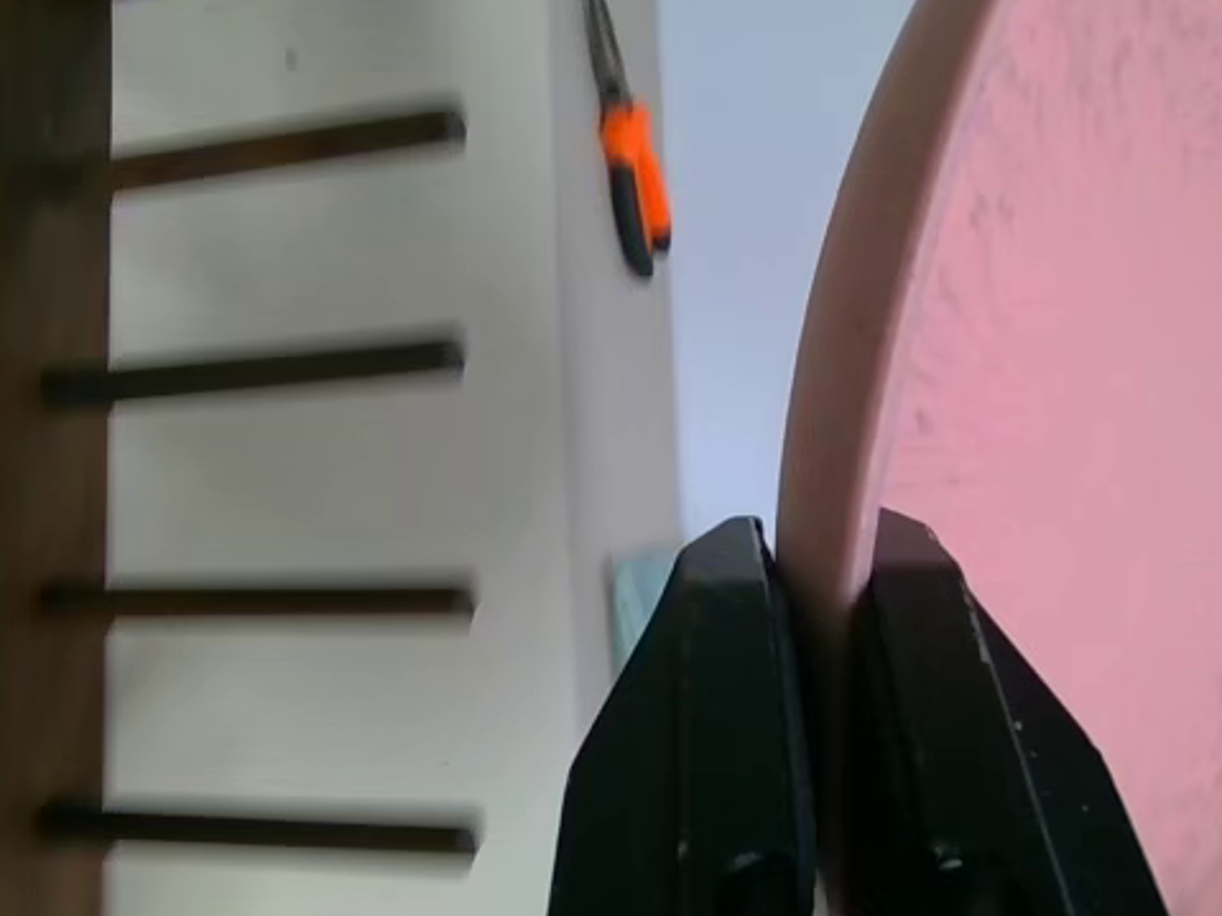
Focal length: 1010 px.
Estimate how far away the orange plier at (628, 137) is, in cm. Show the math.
Physical size: about 14.8 cm
Edge pixels: (605, 1), (652, 272)
Apparent size = sqrt((652 - 605)^2 + (272 - 1)^2) = 275 px
Distance = focal length * physical size / apparent size = 1010 * 14.8 / 275 = 54.4 cm
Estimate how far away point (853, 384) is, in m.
0.08
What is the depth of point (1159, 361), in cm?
15.3
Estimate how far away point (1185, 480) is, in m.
0.16
